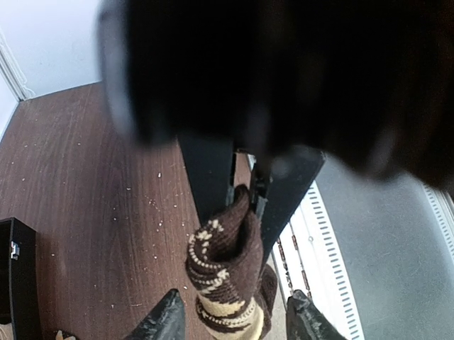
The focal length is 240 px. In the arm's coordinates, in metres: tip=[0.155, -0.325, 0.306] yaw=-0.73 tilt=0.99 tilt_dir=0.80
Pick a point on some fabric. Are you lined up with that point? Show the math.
Fabric: at (235, 290)
Where the gripper would land, going straight down: (235, 301)
Error right in the picture ~ -0.001 m
Error up in the picture ~ 0.003 m
Picture right, in the arm's axes = (cos(yaw), sin(yaw)) = (cos(-0.73), sin(-0.73)) = (0.745, -0.667)
Picture up, in the arm's axes = (-sin(yaw), cos(yaw)) = (0.667, 0.745)
Move = error right * picture right + error up * picture up = -0.001 * (0.745, -0.667) + 0.003 * (0.667, 0.745) = (0.001, 0.003) m
New position = tip + move = (0.155, -0.325) + (0.001, 0.003) = (0.156, -0.322) m
Length of the move = sqrt(0.001**2 + 0.003**2) = 0.003 m
Lined up (within 0.02 m)? 0.003 < 0.02, so yes
